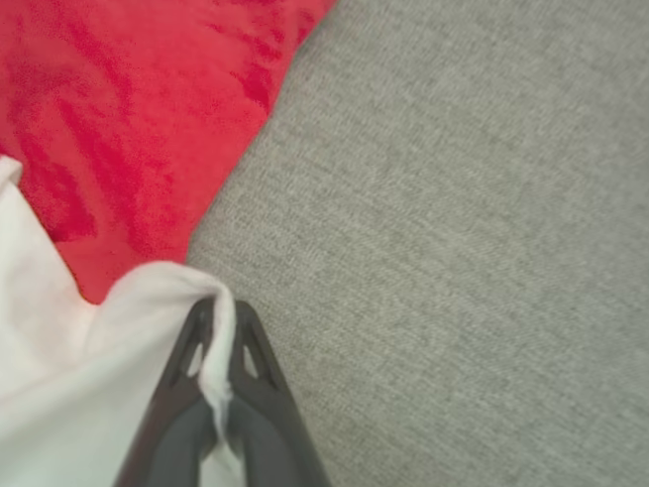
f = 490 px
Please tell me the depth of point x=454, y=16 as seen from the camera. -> Around 16.1cm.
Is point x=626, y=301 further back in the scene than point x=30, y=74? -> yep
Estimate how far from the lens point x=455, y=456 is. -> It's about 14.1cm away.
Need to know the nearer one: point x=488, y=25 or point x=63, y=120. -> Point x=63, y=120 is closer to the camera.
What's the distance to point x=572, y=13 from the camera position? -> It's 16.9cm away.
